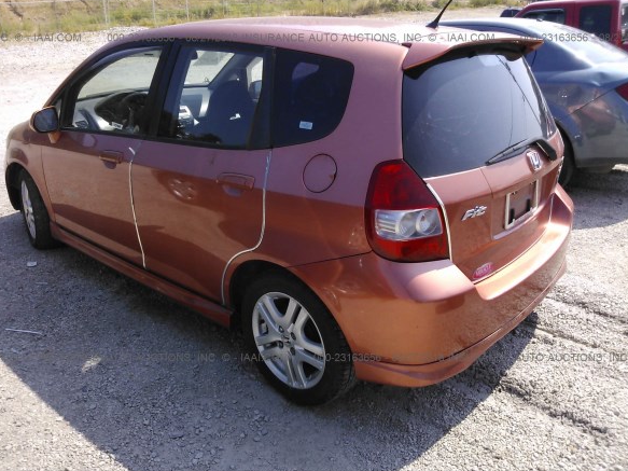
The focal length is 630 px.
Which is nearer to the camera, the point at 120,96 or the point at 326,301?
the point at 326,301

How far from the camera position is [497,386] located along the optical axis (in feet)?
10.8

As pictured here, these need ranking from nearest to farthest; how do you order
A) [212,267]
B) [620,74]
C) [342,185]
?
[342,185], [212,267], [620,74]

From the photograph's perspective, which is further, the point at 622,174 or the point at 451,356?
the point at 622,174

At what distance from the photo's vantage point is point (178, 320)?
4009mm

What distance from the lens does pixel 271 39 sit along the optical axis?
313 cm

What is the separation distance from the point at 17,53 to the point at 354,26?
1770cm

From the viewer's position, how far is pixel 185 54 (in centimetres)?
354

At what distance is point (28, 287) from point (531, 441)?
3.47 metres

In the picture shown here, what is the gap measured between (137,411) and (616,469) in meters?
2.23

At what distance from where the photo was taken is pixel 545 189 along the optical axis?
3.41 m

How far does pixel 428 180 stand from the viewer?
8.64 ft

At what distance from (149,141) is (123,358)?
4.12 feet

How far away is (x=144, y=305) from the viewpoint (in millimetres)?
4204

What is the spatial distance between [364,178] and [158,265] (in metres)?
1.65

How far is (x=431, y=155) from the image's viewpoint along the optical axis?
2.69 meters

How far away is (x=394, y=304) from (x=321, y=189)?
0.59m

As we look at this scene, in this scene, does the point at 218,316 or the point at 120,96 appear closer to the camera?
the point at 218,316

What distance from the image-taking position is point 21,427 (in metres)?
3.05

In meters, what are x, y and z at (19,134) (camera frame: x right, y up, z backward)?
(-2.33, 0.80, -4.92)

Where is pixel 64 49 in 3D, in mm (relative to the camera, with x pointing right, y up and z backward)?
(-7610, 5675, -18900)

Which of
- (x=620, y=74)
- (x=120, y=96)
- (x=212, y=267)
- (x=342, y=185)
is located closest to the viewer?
(x=342, y=185)

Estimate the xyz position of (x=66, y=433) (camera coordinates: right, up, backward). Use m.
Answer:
(-1.19, -0.95, -3.00)
